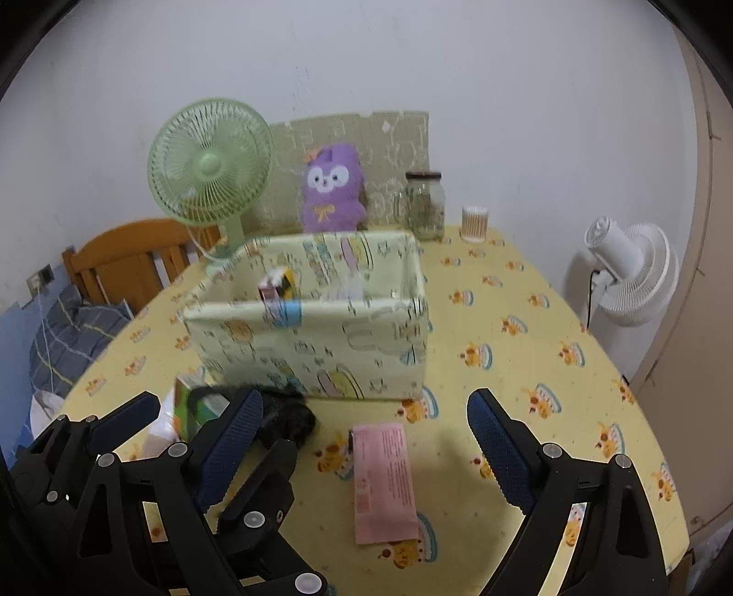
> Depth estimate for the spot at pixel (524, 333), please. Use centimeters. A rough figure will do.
29
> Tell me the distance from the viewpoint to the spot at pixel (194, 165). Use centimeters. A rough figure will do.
33
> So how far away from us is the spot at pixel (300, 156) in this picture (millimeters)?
579
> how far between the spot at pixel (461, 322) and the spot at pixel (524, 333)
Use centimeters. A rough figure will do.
8
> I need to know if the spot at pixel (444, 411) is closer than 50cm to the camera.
Yes
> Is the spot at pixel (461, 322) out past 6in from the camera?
Yes
